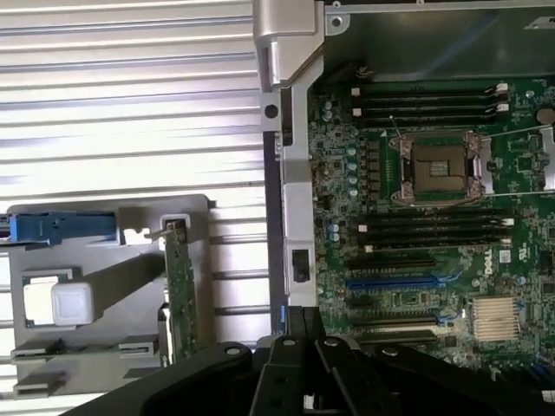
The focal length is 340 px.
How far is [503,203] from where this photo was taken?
0.351 meters

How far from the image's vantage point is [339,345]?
0.105m

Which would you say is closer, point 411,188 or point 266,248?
point 411,188

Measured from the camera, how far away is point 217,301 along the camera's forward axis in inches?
14.74

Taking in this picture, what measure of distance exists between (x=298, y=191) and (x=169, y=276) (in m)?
0.153

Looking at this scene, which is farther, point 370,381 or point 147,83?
point 147,83

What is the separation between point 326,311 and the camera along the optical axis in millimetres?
355

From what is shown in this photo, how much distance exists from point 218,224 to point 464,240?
0.259m

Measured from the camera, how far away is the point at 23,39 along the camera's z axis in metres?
0.370

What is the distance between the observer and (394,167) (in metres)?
0.350

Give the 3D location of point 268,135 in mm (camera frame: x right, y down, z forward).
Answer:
(-9, -79, 354)

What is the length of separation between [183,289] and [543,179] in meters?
0.380

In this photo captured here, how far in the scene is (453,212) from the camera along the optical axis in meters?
0.349

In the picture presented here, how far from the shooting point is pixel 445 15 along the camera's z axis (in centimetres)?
21.3

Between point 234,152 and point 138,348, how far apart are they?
0.230 meters

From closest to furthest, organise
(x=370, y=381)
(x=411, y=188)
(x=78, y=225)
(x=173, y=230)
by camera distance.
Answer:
(x=370, y=381), (x=78, y=225), (x=173, y=230), (x=411, y=188)

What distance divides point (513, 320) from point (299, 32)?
352mm

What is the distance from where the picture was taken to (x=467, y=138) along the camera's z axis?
13.72 inches

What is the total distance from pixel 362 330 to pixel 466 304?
11.3cm

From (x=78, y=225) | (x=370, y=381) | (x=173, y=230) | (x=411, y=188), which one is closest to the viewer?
(x=370, y=381)

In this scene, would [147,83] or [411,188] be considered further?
[147,83]

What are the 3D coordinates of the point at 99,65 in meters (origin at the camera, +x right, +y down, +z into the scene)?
(-0.194, -0.160, 0.368)

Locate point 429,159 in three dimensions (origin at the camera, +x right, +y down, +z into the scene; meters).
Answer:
(0.157, -0.053, 0.348)
